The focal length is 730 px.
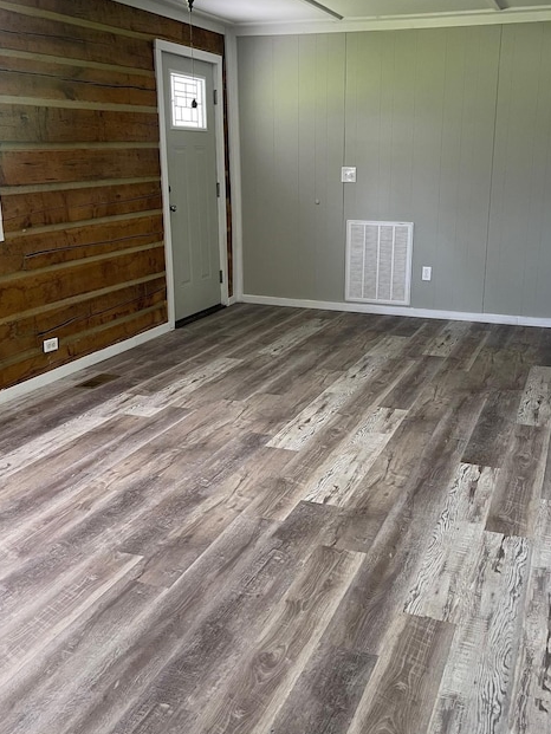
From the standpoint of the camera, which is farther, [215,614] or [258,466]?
[258,466]

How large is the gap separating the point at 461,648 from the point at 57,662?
1183 millimetres

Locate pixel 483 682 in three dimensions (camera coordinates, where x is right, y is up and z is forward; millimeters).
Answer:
(578, -877, 2039)

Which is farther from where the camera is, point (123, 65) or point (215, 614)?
point (123, 65)

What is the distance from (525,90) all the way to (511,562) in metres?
4.13

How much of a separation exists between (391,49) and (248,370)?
117 inches

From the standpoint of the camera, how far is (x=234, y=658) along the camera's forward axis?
7.06 ft

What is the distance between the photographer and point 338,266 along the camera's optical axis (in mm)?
6430

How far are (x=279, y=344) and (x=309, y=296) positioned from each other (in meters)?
1.34

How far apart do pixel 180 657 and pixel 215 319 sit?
13.9 feet

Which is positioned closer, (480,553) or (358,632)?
(358,632)

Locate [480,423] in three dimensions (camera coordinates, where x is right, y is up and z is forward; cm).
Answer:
(109, -30, 385)

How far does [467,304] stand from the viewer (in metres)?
6.04

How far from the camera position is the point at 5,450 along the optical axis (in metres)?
3.60

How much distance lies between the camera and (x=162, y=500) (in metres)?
3.09

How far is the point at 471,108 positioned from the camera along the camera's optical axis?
18.4 feet

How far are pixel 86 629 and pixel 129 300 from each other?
10.7 feet

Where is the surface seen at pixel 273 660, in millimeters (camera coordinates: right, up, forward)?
(-4, -849, 2144)

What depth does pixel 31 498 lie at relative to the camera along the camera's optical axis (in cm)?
313

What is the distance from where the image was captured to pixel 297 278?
6.63 m

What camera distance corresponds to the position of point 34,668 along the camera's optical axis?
213 centimetres

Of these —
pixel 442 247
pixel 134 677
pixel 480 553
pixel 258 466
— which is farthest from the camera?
pixel 442 247

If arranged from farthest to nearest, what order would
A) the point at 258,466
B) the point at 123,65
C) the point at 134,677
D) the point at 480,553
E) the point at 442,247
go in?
1. the point at 442,247
2. the point at 123,65
3. the point at 258,466
4. the point at 480,553
5. the point at 134,677
